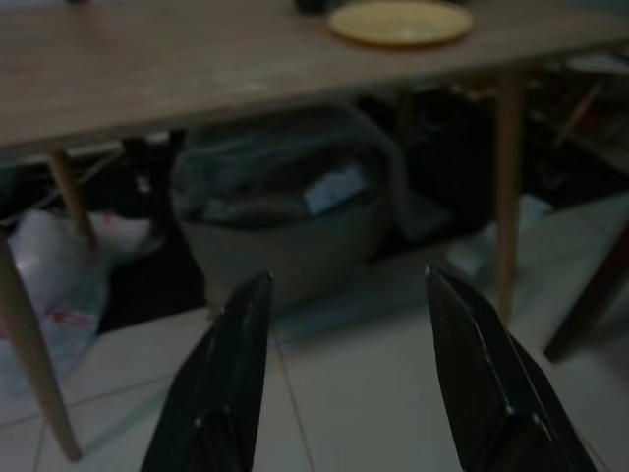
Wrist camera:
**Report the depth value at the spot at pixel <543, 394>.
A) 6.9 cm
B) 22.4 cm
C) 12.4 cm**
A

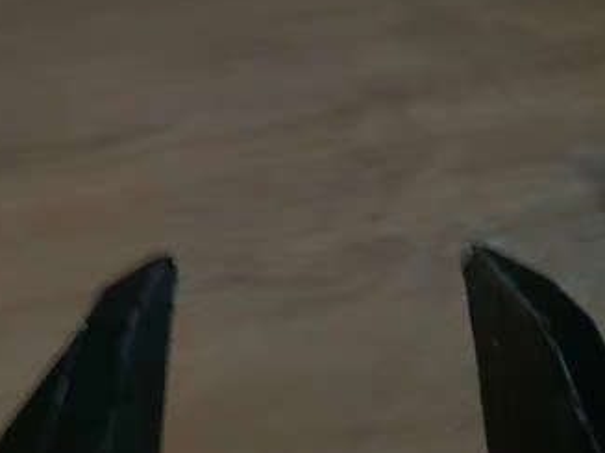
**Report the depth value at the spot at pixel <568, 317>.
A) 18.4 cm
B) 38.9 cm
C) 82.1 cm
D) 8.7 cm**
D

